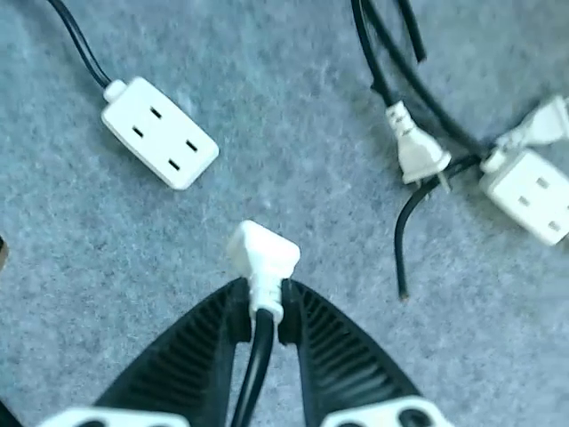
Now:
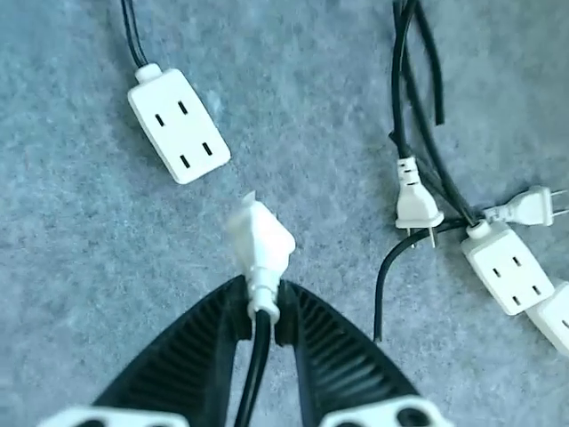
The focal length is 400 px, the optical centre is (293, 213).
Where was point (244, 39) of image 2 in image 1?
[199, 35]
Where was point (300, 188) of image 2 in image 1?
[296, 167]
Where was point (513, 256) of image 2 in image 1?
[537, 178]
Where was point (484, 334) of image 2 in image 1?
[532, 272]
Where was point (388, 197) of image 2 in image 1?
[388, 153]
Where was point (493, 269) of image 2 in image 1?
[519, 198]
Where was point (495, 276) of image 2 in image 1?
[523, 205]
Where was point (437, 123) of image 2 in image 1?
[419, 61]
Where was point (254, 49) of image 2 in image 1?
[212, 41]
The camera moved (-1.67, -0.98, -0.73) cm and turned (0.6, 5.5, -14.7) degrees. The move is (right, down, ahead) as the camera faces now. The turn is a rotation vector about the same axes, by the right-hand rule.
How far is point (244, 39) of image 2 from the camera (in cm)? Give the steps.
Match in image 1: (199, 35)
Lens distortion: small
With the camera's turn undone = (199, 35) rotated by (-0.6, -5.5, 14.7) degrees = (208, 13)
Parallax in x = 208 − 244 = -36 px
Pixels from centre = 208 − 293 = -85 px
Depth = (focal length × move right − pixels from centre × move ahead) / parallax = (400 × (-1.67) − (-85) × (-0.73)) / (-36) = (-668 − 62.05) / (-36) = -730.05 / (-36) = 20.3 cm
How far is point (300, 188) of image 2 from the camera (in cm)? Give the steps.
Match in image 1: (296, 167)
Lens distortion: small
With the camera's turn undone = (296, 167) rotated by (-0.6, -5.5, 14.7) degrees = (269, 168)
Parallax in x = 269 − 300 = -31 px
Pixels from centre = 269 − 293 = -24 px
Depth = (focal length × move right − pixels from centre × move ahead) / parallax = (400 × (-1.67) − (-24) × (-0.73)) / (-31) = (-668 − 17.52) / (-31) = -685.52 / (-31) = 22.1 cm
